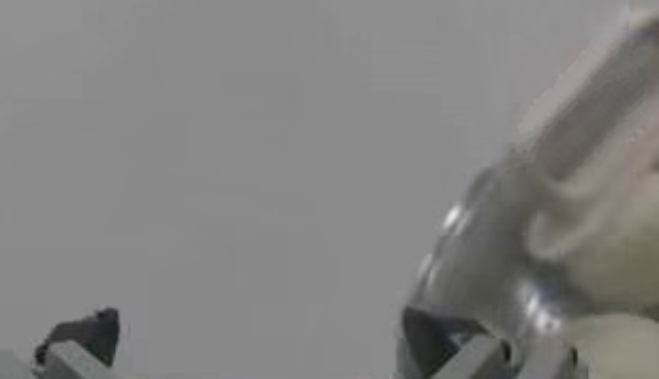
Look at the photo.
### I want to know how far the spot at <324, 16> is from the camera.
Maybe 22.5 in.

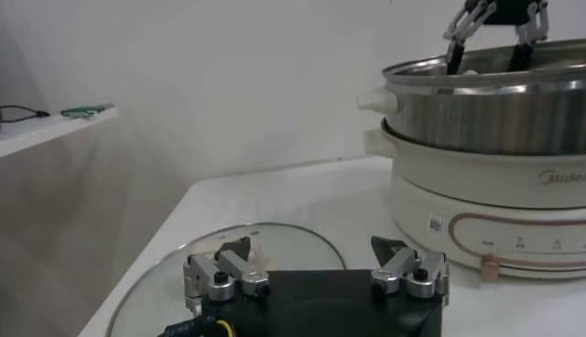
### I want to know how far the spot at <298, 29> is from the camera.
Maybe 24.5 in.

